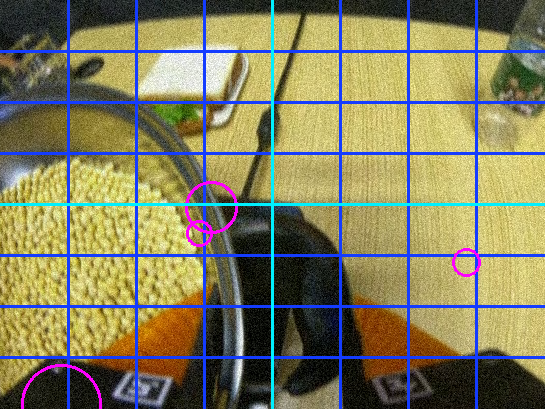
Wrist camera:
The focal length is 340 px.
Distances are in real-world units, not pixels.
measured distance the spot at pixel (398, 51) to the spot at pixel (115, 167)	31.3 cm
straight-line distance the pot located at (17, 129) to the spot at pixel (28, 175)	4.5 cm
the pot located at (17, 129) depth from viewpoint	16.9 cm
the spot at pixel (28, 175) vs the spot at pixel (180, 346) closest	the spot at pixel (180, 346)
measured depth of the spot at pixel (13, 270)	17.3 cm
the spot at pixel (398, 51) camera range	31.0 cm
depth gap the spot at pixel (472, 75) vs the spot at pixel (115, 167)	8.7 cm
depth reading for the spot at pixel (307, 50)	32.0 cm
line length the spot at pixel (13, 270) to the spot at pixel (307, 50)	35.7 cm
